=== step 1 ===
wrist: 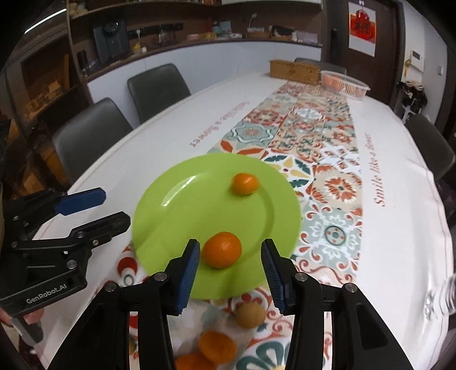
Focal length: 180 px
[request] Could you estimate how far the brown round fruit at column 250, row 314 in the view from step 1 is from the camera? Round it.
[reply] 13 cm.
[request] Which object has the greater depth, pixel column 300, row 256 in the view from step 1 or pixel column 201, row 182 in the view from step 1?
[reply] Pixel column 201, row 182 in the view from step 1.
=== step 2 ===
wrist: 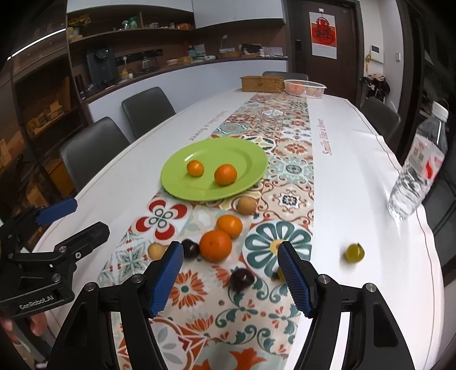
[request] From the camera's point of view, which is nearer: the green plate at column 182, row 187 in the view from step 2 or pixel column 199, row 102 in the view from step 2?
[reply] The green plate at column 182, row 187 in the view from step 2.
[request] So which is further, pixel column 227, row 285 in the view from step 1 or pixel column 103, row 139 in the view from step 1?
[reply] Pixel column 103, row 139 in the view from step 1.
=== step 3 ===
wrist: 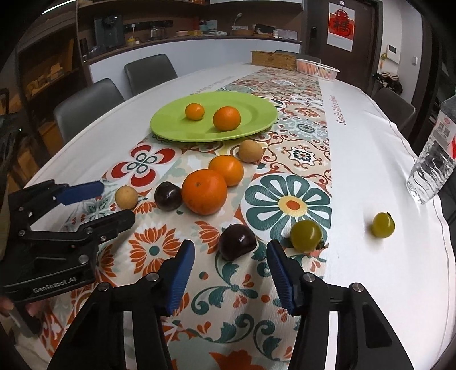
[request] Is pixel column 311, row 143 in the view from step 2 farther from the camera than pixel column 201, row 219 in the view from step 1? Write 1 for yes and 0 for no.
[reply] 1
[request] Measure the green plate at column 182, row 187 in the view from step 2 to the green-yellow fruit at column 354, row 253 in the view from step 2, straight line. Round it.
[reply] 29 cm.
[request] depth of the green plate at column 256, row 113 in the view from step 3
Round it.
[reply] 28 cm.
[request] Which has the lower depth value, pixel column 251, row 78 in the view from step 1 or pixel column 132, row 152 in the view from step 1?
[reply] Pixel column 132, row 152 in the view from step 1.
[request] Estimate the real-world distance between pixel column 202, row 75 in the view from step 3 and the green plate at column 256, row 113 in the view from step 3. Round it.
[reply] 49 cm.
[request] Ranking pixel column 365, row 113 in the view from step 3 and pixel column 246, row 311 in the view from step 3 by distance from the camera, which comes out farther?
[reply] Pixel column 365, row 113 in the view from step 3.
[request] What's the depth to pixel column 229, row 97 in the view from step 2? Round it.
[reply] 86 cm.
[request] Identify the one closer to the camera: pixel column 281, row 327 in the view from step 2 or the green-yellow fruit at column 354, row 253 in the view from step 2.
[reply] Pixel column 281, row 327 in the view from step 2.
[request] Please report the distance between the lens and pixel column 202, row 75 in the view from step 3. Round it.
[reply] 59 cm.
